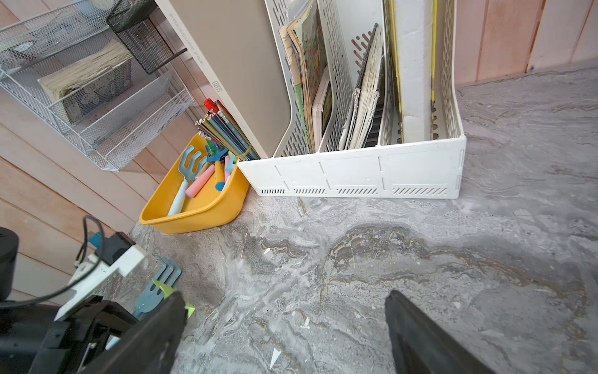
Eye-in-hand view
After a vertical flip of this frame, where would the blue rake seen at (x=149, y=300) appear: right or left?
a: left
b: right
a
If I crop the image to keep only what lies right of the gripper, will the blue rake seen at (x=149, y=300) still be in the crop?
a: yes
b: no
b
